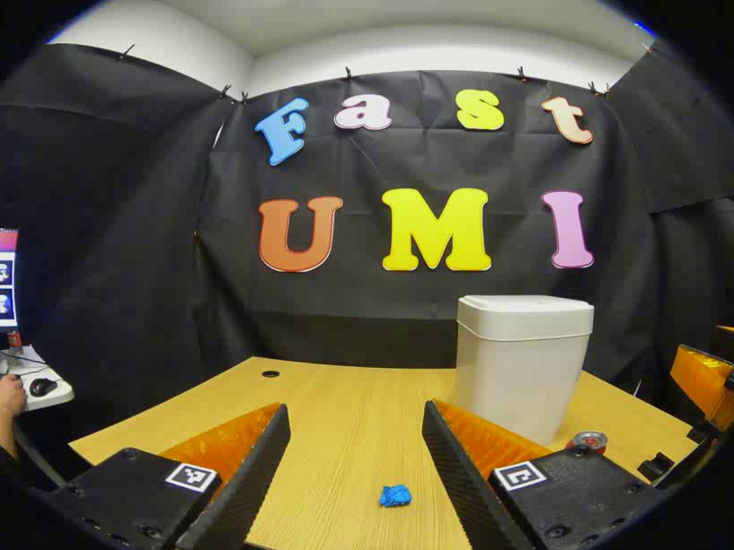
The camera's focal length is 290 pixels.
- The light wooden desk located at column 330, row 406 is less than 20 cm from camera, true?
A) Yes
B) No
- B
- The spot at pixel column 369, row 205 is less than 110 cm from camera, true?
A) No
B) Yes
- B
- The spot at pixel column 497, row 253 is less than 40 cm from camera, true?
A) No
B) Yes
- A
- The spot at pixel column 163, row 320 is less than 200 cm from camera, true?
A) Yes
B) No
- A
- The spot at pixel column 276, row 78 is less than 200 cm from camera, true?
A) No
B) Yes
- B
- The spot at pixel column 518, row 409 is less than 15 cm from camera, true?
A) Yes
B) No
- B
